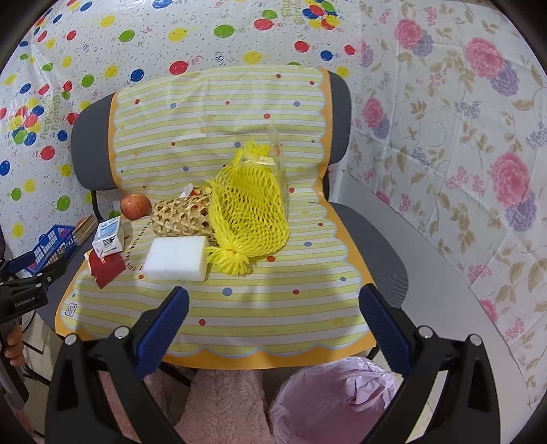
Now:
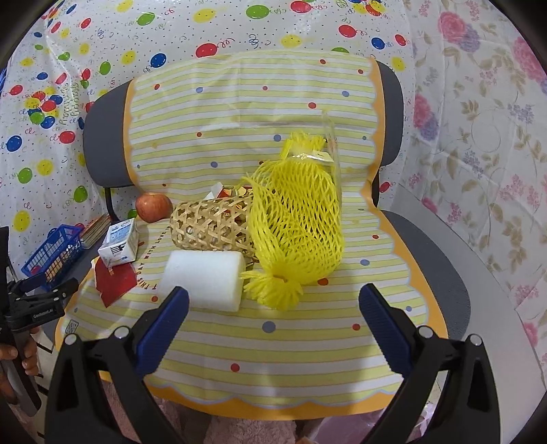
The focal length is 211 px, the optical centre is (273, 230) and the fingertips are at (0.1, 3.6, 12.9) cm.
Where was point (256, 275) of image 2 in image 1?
[214, 250]
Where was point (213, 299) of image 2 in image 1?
[185, 273]
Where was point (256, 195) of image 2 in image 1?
[214, 192]
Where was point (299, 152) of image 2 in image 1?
[250, 157]
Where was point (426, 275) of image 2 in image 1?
[363, 254]
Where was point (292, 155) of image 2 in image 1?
[244, 161]
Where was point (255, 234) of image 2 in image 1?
[213, 220]
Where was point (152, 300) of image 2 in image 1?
[139, 278]
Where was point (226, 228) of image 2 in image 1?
[194, 219]
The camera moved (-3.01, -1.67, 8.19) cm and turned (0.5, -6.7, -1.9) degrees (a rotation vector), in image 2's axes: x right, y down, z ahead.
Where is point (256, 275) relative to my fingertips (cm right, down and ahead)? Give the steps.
Match in image 1: (214, 250)
Lens distortion: small
Corrected for the turn = (214, 250) rotated by (-0.5, 6.7, 1.9) degrees = (239, 250)
Disparity in y = 250 - 275 = -25 px
Pixels from centre = 250 - 230 = 20 px
Depth = (focal length · move down - pixels from centre · move ahead) / disparity = (211 · (-1.67) - 20 · 8.19) / (-25) = (-352.37 - 163.8) / (-25) = -516.17 / (-25) = 20.6 cm
Right of the camera = (x - centre x) · depth / focal length = (256 - 273) · 20.6 / 211 = -1.7 cm
Down from the camera = (y - centre y) · depth / focal length = (275 - 230) · 20.6 / 211 = 4.4 cm
From the fingertips = (right, down, depth) - fingertips = (-1.7, 4.4, 20.6) - (0.1, 3.6, 12.9) = (-1.8, 0.8, 7.7) cm
If I closed now, would that point be between the fingertips? no
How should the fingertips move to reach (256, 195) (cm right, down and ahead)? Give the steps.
Match in image 1: (214, 192)
Lens distortion: too large to triangulate
Depth ≈ 22.1 cm
Right of the camera ≈ -1.7 cm
Down from the camera ≈ -3.8 cm
From the fingertips = (right, down, depth) - fingertips = (-1.7, -3.8, 22.1) - (0.1, 3.6, 12.9) = (-1.8, -7.4, 9.2) cm
If I closed now, would that point be between the fingertips? no
